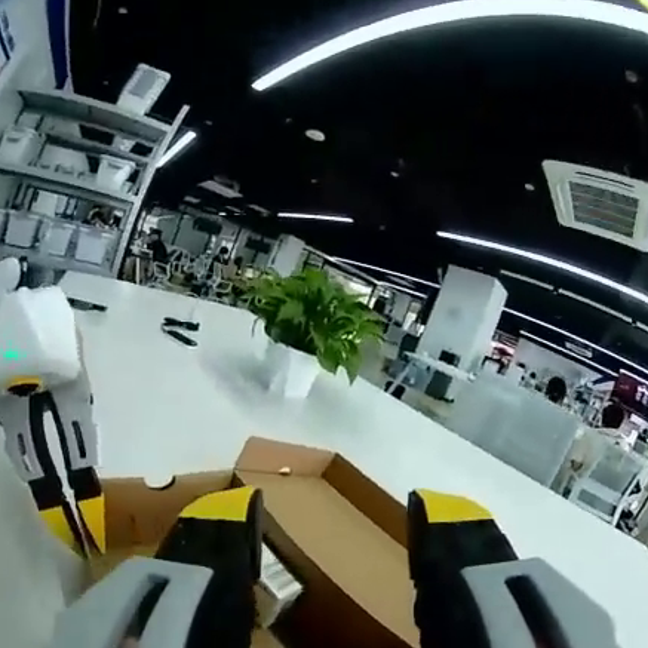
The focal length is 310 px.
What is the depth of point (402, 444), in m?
0.75
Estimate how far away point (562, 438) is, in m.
0.79
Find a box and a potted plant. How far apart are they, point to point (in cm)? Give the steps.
Box: at (329, 539), depth ≈ 24.5 cm
Potted plant: at (307, 329), depth ≈ 71.1 cm
Gap in the image plane ≈ 22.2 cm
Depth gap = 71.1 - 24.5 = 46.6 cm
Distance = sqrt(gap in the image plane^2 + depth gap^2) = sqrt(22.2^2 + 46.6^2) = 51.6 cm
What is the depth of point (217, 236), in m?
5.11
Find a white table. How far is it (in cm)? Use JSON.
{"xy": [211, 405], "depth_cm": 58.1}
